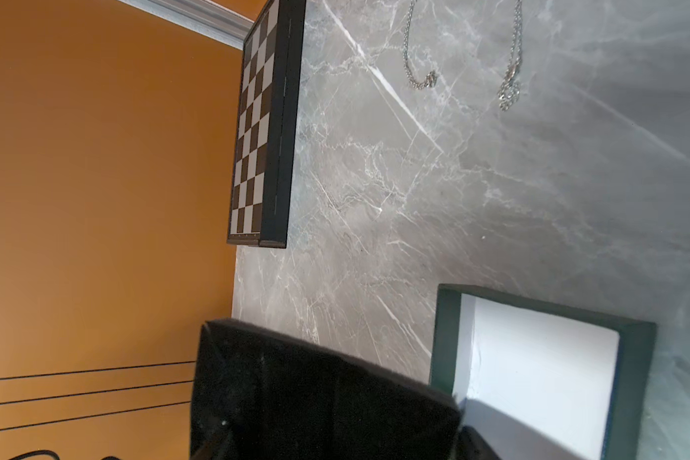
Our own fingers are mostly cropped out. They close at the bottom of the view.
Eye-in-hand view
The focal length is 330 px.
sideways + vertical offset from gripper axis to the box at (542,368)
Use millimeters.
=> right: 96 mm / down: 32 mm
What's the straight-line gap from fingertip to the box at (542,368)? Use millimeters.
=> 118 mm
